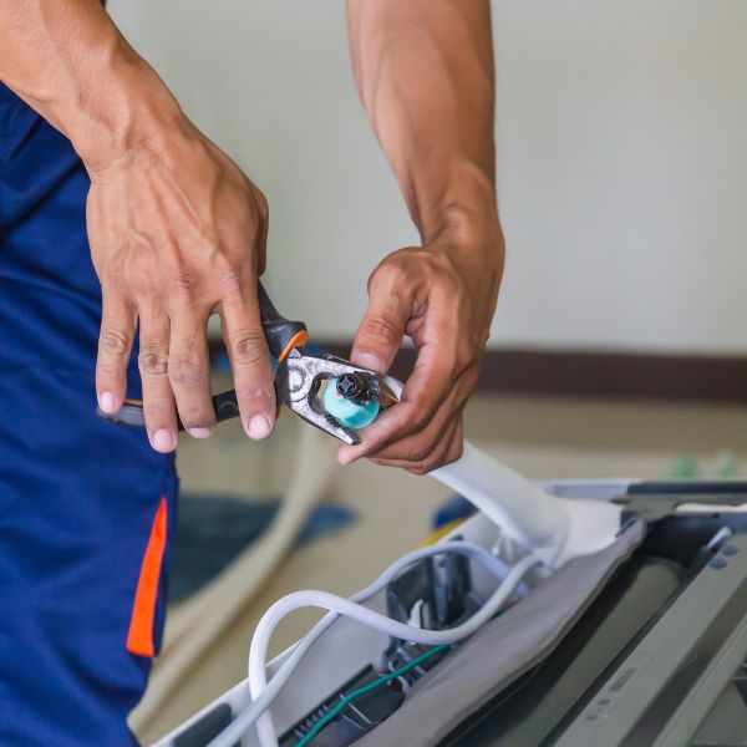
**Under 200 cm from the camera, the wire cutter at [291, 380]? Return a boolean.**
true

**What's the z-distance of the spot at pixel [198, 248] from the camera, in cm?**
89.7 cm

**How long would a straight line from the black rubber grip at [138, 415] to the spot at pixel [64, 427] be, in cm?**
19.4 cm

